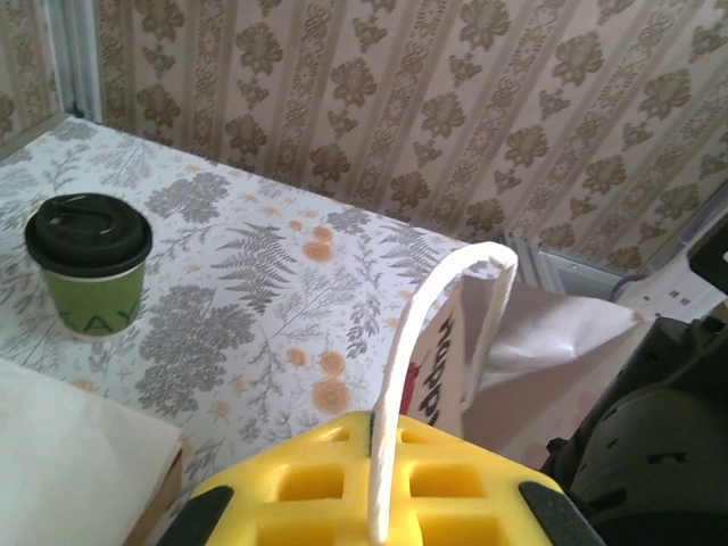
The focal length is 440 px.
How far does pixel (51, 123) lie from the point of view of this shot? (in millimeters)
~630 millimeters.

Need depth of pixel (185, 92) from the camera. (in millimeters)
~678 millimeters.

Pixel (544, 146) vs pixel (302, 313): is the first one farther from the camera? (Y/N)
Y.

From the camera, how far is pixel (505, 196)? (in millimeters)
~744 millimeters.

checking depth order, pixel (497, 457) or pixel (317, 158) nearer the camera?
Pixel (497, 457).

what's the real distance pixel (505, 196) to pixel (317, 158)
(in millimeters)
~320 millimeters.

